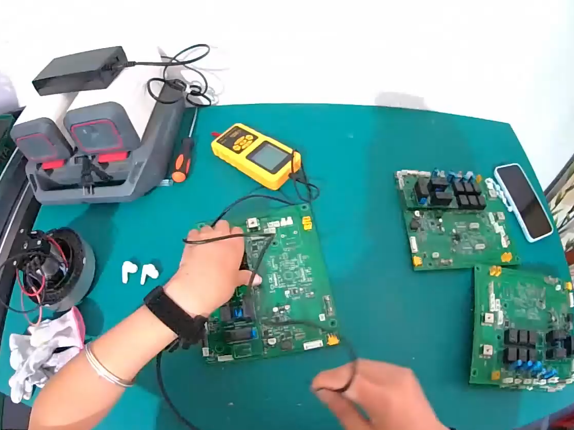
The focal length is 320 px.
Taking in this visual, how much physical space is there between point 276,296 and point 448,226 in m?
0.279

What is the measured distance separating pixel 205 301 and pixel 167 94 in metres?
0.389

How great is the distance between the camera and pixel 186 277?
28.0cm

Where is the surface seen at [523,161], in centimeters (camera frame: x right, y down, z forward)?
(49.6, -11.6, 51.3)

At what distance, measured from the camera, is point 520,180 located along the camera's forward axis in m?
0.566

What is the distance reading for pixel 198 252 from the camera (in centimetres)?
31.2

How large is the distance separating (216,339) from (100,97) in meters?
0.369

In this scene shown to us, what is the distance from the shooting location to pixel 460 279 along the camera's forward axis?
390mm

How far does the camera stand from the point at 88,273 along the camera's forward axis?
384mm

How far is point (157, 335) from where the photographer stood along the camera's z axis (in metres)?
0.249

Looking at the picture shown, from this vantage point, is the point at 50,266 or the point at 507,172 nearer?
the point at 50,266

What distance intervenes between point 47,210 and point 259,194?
1.353 ft

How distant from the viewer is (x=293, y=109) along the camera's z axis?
0.574m

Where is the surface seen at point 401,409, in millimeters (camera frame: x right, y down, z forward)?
(88, 142, 190)

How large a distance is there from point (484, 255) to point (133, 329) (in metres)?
0.469

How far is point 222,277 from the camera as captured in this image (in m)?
0.303

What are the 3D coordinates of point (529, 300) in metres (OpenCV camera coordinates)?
(0.362, 0.119, 0.349)

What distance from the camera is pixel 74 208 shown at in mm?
470

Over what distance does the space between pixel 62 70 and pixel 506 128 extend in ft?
2.833
